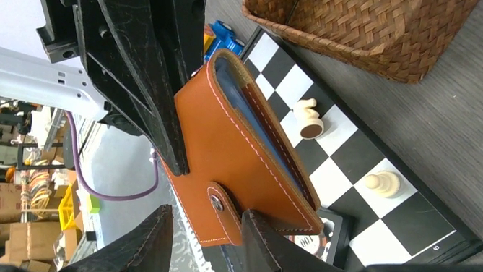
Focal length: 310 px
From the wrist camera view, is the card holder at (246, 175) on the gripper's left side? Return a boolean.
False

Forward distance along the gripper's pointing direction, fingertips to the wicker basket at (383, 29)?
Roughly 0.218 metres ahead of the tips.

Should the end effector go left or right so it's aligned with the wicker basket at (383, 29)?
It's right for the wicker basket at (383, 29).

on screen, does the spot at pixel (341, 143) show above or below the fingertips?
The spot at pixel (341, 143) appears above the fingertips in the picture.

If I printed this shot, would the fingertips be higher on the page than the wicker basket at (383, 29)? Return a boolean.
False.

